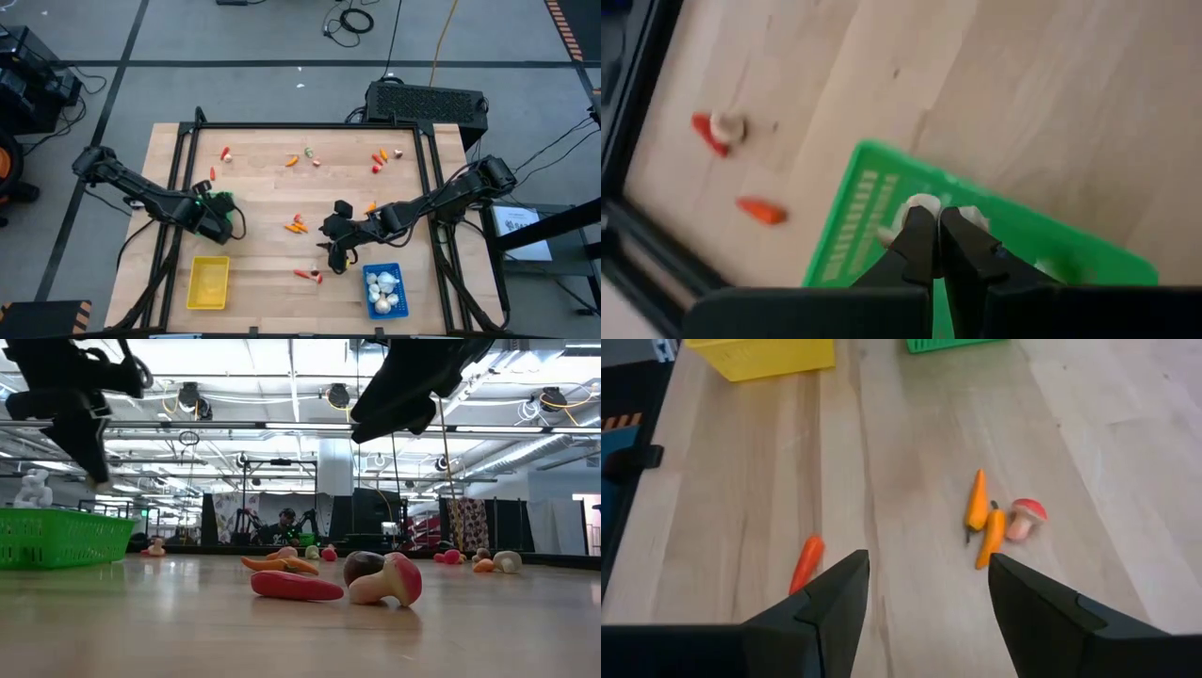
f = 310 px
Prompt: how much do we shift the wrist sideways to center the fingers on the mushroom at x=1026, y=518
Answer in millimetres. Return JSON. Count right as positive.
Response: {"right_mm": 85}

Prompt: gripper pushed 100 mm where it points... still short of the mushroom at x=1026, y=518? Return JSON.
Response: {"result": true}

